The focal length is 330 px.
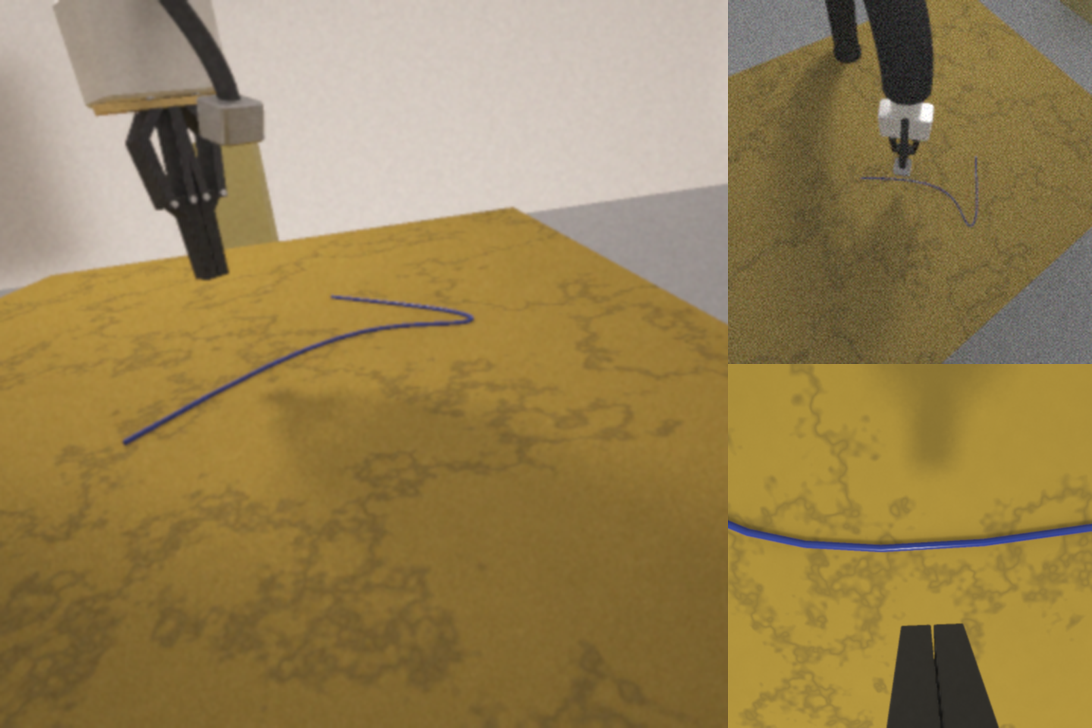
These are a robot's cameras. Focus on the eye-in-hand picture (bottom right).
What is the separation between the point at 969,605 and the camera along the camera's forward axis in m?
0.198

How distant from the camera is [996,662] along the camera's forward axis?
0.210 meters

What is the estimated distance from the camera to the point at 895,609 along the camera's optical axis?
200mm

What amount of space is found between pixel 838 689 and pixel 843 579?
0.078 metres

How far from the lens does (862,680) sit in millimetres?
217

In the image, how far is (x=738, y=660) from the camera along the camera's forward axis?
21.4 centimetres

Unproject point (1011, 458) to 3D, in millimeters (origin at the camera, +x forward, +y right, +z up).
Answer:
(172, 53, 46)

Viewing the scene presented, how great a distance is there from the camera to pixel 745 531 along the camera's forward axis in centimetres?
18.3

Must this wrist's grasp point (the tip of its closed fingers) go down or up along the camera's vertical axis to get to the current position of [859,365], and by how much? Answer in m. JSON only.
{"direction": "up", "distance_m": 0.120}

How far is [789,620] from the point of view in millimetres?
204

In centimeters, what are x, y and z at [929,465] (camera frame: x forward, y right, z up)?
(17.4, 1.1, 4.2)

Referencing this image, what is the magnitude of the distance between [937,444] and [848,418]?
47mm

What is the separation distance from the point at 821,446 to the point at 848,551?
0.192 ft

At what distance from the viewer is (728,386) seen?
0.540 feet

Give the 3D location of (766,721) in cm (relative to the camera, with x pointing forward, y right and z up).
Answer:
(22.8, -9.8, -11.9)

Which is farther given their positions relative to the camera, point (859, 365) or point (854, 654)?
point (854, 654)

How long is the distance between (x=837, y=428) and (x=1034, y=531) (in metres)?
0.119

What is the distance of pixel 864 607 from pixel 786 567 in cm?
5.1

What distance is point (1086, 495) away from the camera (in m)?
0.176

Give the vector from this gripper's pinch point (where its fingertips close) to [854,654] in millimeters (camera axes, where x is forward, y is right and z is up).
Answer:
(106, -42, -35)

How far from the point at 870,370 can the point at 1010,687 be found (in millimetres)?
204
